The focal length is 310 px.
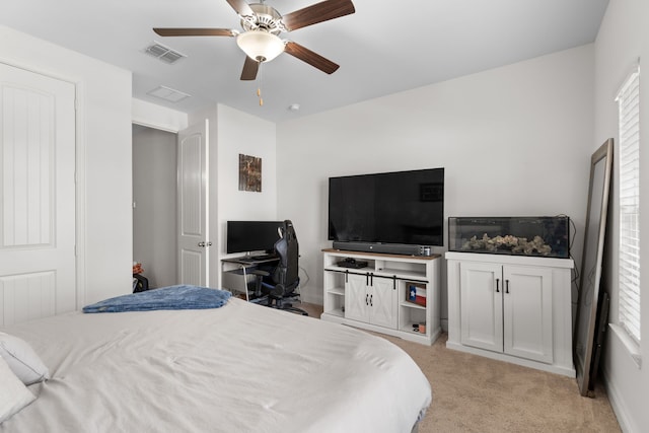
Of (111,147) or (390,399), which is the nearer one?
(390,399)

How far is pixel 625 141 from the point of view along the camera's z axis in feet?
6.17

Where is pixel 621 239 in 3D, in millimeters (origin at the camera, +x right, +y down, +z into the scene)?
(1811, 142, 1916)

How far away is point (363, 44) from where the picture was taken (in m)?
2.60

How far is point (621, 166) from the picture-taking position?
1938 millimetres

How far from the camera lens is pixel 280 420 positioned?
2.87ft

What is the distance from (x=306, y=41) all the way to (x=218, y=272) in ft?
9.18

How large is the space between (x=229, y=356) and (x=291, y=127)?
12.5ft

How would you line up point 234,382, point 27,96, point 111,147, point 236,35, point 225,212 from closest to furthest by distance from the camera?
point 234,382
point 236,35
point 27,96
point 111,147
point 225,212

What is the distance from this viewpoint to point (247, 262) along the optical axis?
12.5ft

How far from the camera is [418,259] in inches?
121

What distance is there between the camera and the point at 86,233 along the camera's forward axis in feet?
9.21

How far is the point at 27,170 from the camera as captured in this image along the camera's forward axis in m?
2.50

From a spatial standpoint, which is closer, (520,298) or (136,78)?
(520,298)

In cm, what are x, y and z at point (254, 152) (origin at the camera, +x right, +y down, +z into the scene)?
(-100, -91, 445)

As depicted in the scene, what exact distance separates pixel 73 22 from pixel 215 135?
175 cm

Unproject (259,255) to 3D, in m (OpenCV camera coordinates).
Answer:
(-0.91, 0.54, 4.38)

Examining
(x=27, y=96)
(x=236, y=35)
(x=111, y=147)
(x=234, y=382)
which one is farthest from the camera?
(x=111, y=147)

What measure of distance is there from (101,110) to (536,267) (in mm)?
4035

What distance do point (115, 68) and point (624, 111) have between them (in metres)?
4.01

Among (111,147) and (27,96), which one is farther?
(111,147)

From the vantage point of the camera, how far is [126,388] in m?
1.03

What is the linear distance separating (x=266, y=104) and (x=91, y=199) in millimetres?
2179
